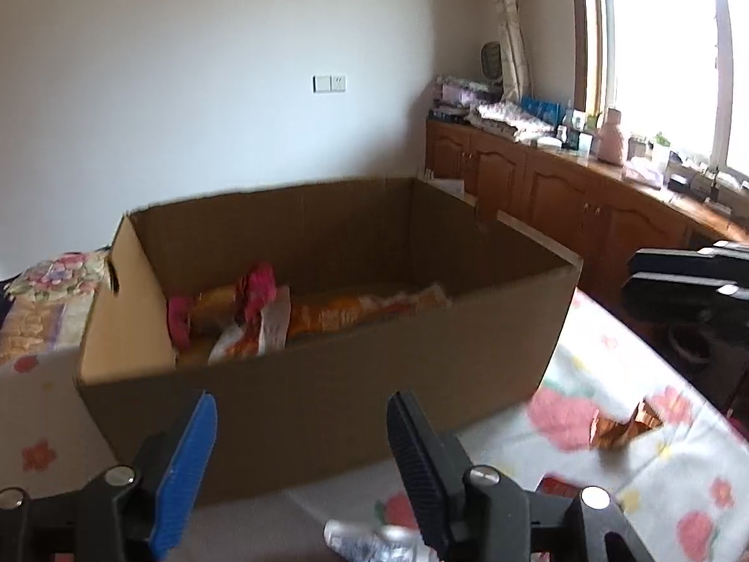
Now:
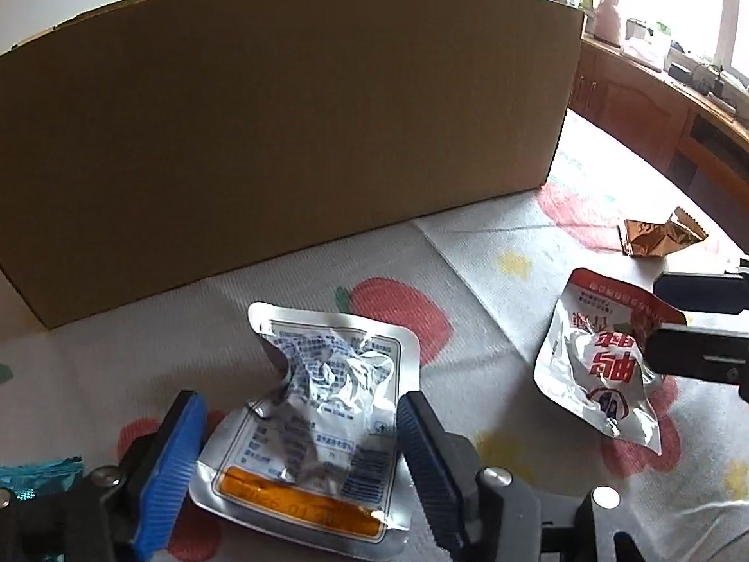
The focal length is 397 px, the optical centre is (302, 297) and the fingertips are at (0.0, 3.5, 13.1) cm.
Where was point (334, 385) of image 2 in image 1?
out of view
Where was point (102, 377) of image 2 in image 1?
[210, 557]
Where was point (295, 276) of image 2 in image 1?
[348, 491]
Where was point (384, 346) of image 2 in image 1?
[406, 544]
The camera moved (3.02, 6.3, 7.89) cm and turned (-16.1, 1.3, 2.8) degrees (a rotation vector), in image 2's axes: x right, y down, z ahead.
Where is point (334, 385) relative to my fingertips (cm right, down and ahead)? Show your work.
Same point in image 1: out of view, so can't triangulate
Depth ≈ 12.1 cm
Right of the camera = (x - centre x) × depth / focal length = (334 - 302) × 12.1 / 397 = 1.0 cm
Down from the camera = (y - centre y) × depth / focal length = (385 - 297) × 12.1 / 397 = 2.7 cm
Offset = (right, down, depth) - fingertips = (1.0, 2.7, 12.1) - (0.0, 3.5, 13.1) = (1.0, -0.8, -1.0) cm
If I closed now, would that point be between the fingertips? yes
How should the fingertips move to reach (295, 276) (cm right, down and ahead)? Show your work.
Same point in image 1: (348, 491)
Lens distortion: too large to triangulate
Depth ≈ 17.6 cm
Right of the camera = (x - centre x) × depth / focal length = (295 - 302) × 17.6 / 397 = -0.3 cm
Down from the camera = (y - centre y) × depth / focal length = (276 - 297) × 17.6 / 397 = -0.9 cm
Offset = (right, down, depth) - fingertips = (-0.3, -0.9, 17.6) - (0.0, 3.5, 13.1) = (-0.3, -4.4, 4.5) cm
If I closed now, would that point be between the fingertips? no
